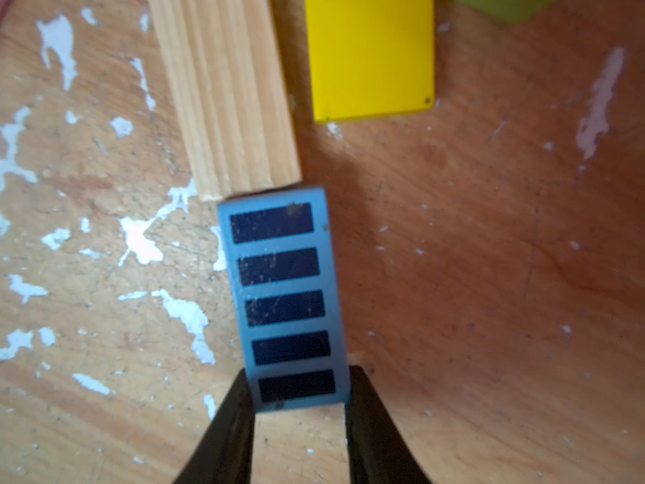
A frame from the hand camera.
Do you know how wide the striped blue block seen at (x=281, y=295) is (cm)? 2.9 centimetres
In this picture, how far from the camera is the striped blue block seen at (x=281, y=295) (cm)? About 8.4 centimetres from the camera.
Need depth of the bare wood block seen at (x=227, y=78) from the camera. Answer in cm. It's about 7.8 centimetres away.
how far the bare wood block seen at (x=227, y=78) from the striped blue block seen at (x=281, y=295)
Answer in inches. Approximately 2.3 inches.
